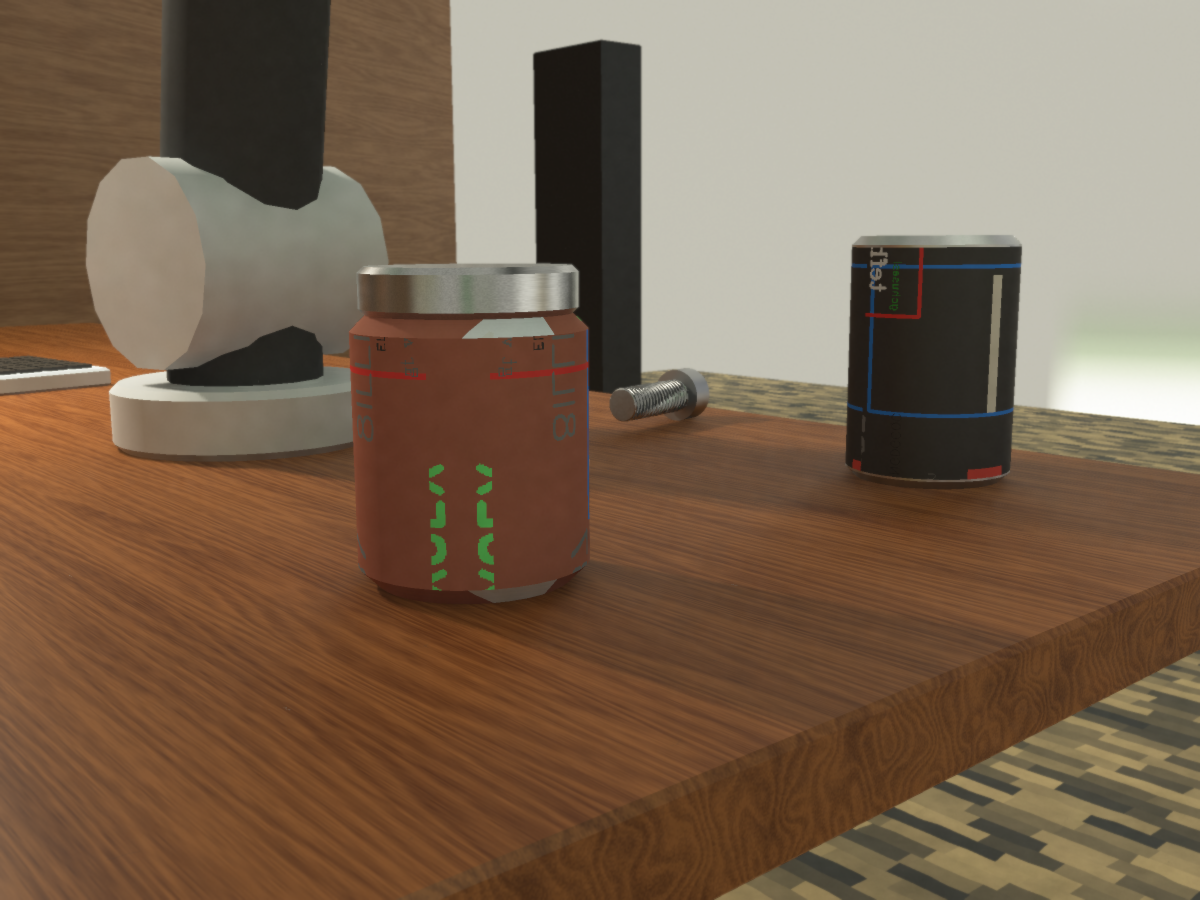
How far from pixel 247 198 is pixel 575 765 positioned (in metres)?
0.439

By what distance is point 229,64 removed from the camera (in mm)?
592

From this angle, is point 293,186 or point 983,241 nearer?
point 983,241

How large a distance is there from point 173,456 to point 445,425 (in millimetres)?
307

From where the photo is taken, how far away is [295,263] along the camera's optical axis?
0.621 m

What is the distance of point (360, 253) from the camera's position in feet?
2.148

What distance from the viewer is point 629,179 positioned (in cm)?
308.0

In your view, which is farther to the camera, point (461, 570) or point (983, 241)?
point (983, 241)

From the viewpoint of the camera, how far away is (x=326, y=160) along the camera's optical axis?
4.576 metres

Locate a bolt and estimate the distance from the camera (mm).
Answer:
(663, 397), 710 mm

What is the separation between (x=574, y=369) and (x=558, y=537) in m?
0.052

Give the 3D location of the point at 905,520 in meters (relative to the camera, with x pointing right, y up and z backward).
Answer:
(0.120, -0.028, -0.473)

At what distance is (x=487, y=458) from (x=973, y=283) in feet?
0.850

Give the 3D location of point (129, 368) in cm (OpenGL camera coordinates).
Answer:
(-41.4, 7.2, -106.3)

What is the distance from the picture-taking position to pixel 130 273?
0.620 metres

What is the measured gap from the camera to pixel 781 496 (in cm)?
51.9

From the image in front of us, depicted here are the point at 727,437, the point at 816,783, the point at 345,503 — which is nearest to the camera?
the point at 816,783

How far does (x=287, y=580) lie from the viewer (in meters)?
0.394
